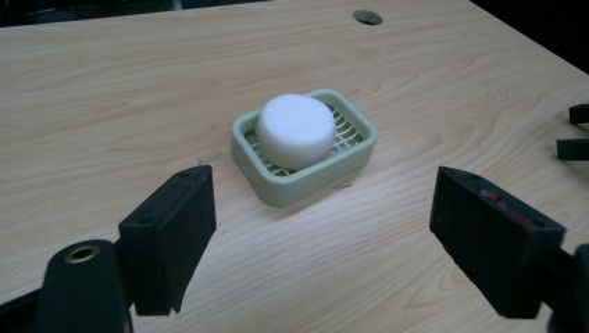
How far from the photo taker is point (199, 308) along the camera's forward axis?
7.95 inches

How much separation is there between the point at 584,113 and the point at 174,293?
1.605ft

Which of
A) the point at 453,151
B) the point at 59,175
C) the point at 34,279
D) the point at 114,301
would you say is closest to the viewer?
the point at 114,301

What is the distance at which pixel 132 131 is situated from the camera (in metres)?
0.29

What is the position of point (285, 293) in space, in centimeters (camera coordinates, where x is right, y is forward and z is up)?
(-0.5, 21.4, -9.1)

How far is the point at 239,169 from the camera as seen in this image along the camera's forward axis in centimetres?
27.4

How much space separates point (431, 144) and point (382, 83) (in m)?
0.11

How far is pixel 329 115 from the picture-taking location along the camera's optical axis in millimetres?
253

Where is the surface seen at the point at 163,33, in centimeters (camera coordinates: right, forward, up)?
(-16.8, 38.8, 17.2)

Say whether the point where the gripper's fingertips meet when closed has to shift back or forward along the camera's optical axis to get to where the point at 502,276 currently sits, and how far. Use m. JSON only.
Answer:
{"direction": "back", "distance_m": 0.043}

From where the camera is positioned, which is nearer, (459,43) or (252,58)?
(252,58)

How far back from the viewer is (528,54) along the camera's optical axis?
475 millimetres

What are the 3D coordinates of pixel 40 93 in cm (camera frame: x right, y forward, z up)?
(-25.3, 29.9, 7.3)

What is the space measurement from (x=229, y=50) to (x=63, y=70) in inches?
7.27

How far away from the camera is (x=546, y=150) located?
1.114 ft

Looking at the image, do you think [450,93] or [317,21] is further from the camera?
[317,21]

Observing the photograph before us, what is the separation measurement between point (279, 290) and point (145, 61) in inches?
11.80

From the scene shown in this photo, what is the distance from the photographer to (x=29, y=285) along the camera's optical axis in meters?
0.20

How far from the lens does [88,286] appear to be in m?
0.05

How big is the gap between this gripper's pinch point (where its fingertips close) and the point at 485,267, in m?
0.06

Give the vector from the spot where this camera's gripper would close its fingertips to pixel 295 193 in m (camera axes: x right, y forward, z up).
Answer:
(-0.009, 0.135, -0.016)

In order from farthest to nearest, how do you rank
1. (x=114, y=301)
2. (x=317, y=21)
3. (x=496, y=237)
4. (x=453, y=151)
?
(x=317, y=21) > (x=453, y=151) > (x=496, y=237) > (x=114, y=301)

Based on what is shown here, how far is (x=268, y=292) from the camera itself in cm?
21.3

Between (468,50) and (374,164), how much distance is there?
30.8 cm

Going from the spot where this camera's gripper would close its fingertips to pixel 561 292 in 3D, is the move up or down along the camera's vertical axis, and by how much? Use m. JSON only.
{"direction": "down", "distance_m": 0.019}

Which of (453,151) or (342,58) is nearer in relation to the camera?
(453,151)

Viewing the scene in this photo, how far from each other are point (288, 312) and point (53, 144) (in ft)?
0.82
